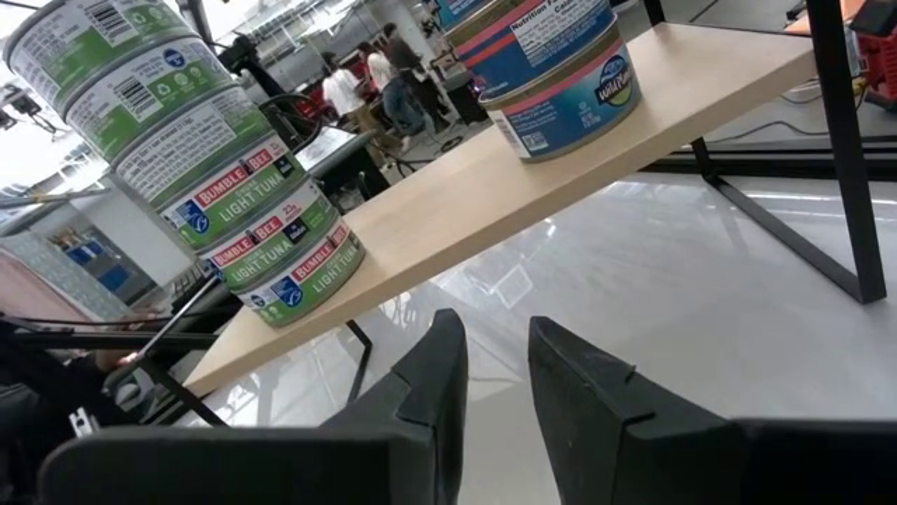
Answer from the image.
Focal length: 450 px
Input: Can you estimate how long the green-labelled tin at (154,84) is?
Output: 78 mm
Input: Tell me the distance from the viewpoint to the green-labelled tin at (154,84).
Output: 225 mm
